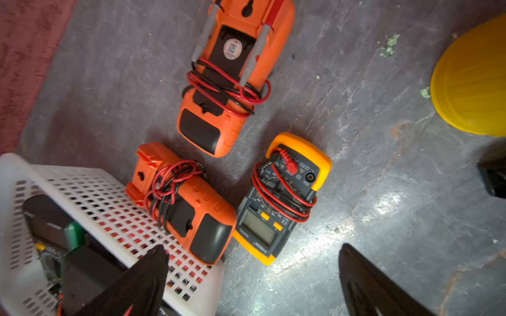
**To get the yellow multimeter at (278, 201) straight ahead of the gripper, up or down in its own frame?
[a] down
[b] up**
[a]

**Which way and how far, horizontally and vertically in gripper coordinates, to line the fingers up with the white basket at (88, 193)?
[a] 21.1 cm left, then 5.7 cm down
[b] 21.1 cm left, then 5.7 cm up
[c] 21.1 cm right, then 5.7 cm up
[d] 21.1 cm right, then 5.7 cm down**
[a]

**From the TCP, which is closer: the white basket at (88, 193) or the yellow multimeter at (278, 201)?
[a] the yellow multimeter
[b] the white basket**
[a]

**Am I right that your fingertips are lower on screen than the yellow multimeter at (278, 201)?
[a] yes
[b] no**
[a]

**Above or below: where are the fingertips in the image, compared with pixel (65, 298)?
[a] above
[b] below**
[a]

